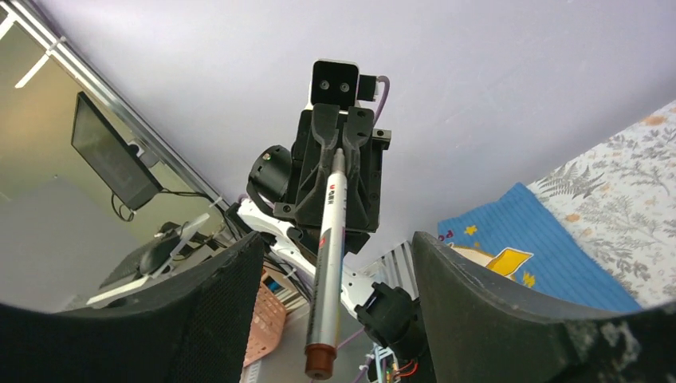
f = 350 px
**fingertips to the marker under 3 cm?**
nope

